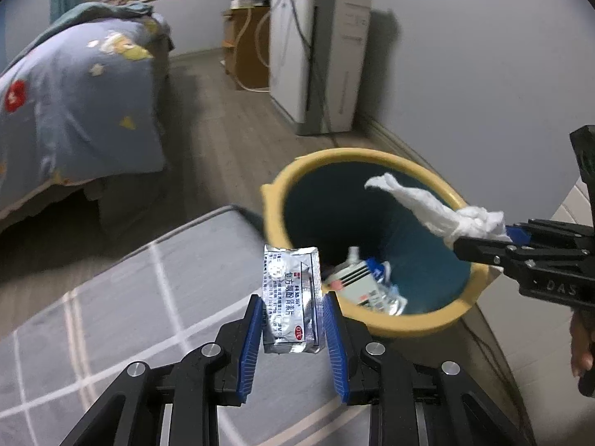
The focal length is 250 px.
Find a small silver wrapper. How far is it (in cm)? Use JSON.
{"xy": [293, 327], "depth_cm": 11.4}
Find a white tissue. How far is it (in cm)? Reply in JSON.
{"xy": [472, 221], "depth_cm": 15.8}
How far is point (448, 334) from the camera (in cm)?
43.5
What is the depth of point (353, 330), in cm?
9.0
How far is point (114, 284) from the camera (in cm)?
21.9
